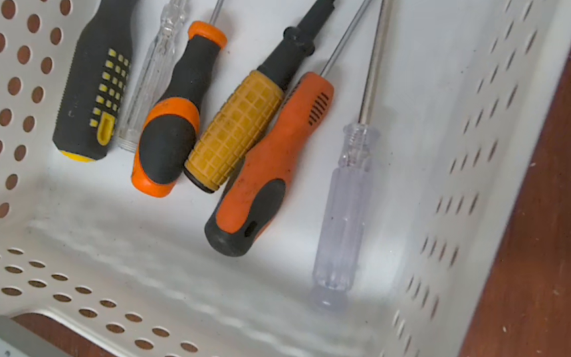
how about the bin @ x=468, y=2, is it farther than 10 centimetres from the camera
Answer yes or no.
yes

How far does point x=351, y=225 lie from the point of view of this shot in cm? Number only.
20.3

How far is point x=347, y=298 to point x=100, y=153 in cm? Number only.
13.4

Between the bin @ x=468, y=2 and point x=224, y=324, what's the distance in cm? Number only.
17.3

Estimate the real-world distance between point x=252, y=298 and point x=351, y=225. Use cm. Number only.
5.7

